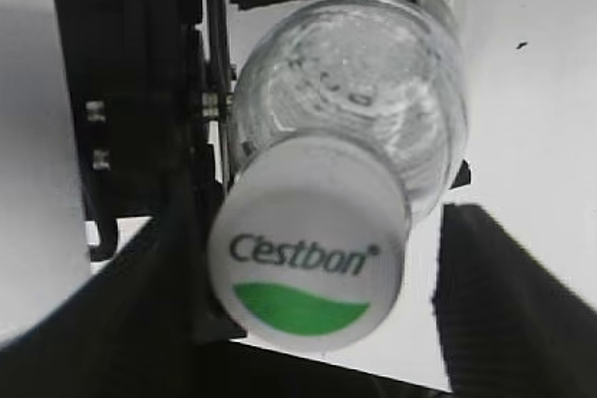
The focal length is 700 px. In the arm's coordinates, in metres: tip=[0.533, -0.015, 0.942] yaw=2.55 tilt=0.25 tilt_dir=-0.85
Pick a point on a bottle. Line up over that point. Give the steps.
Bottle: at (350, 112)
Going straight down, the gripper lands at: (316, 259)
Gap right in the image: about -0.003 m
Gap up in the image: about 0.009 m
Image right, in the arm's axes = (cos(yaw), sin(yaw)) = (cos(2.55), sin(2.55)) = (-0.830, 0.558)
Image up, in the arm's axes = (-sin(yaw), cos(yaw)) = (-0.558, -0.830)
Move = gap right * image right + gap up * image up = -0.003 * (-0.830, 0.558) + 0.009 * (-0.558, -0.830) = (-0.003, -0.009) m
Target = tip + move = (0.533, -0.015) + (-0.003, -0.009) = (0.530, -0.024) m
Length of the move = sqrt((-0.003)^2 + (-0.009)^2) = 0.009 m
Lined up to begin with (within 0.02 m)? 0.009 < 0.02, so yes
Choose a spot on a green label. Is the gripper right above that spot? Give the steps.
Green label: at (286, 309)
Going straight down, the gripper lands at: (316, 259)
Gap right in the image: about -0.002 m
Gap up in the image: about -0.003 m
Image right, in the arm's axes = (cos(yaw), sin(yaw)) = (cos(2.55), sin(2.55)) = (-0.830, 0.558)
Image up, in the arm's axes = (-sin(yaw), cos(yaw)) = (-0.558, -0.830)
Move = gap right * image right + gap up * image up = -0.002 * (-0.830, 0.558) + (-0.003) * (-0.558, -0.830) = (0.003, 0.001) m
Target = tip + move = (0.533, -0.015) + (0.003, 0.001) = (0.536, -0.014) m
Length of the move = sqrt(0.003^2 + 0.001^2) = 0.003 m
Lined up (within 0.02 m)? 0.003 < 0.02, so yes
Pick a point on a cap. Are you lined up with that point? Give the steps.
Cap: at (312, 224)
Going straight down, the gripper lands at: (316, 259)
Gap right in the image: about 0.002 m
Gap up in the image: about 0.012 m
Image right, in the arm's axes = (cos(yaw), sin(yaw)) = (cos(2.55), sin(2.55)) = (-0.830, 0.558)
Image up, in the arm's axes = (-sin(yaw), cos(yaw)) = (-0.558, -0.830)
Move = gap right * image right + gap up * image up = 0.002 * (-0.830, 0.558) + 0.012 * (-0.558, -0.830) = (-0.008, -0.009) m
Target = tip + move = (0.533, -0.015) + (-0.008, -0.009) = (0.525, -0.024) m
Length of the move = sqrt((-0.008)^2 + (-0.009)^2) = 0.012 m
Lined up (within 0.02 m)? 0.012 < 0.02, so yes
